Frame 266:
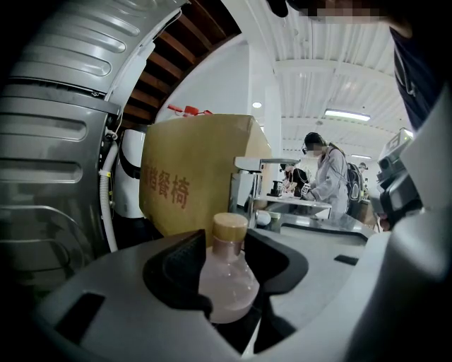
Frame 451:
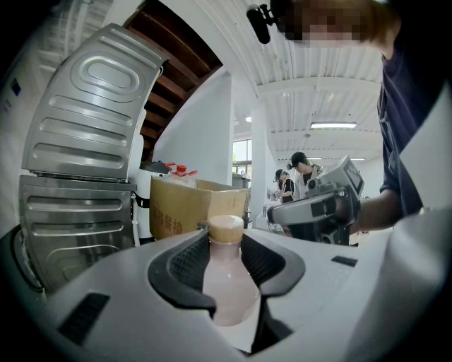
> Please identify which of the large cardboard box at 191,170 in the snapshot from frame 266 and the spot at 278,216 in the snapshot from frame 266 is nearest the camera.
Of the large cardboard box at 191,170 in the snapshot from frame 266 and the spot at 278,216 in the snapshot from frame 266, the one in front from the camera's view is the large cardboard box at 191,170 in the snapshot from frame 266.
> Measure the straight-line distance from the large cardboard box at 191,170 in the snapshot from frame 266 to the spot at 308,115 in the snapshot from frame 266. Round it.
The direct distance between the large cardboard box at 191,170 in the snapshot from frame 266 and the spot at 308,115 in the snapshot from frame 266 works out to 360 centimeters.
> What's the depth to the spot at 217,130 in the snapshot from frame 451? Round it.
The spot at 217,130 in the snapshot from frame 451 sits 115 centimeters from the camera.
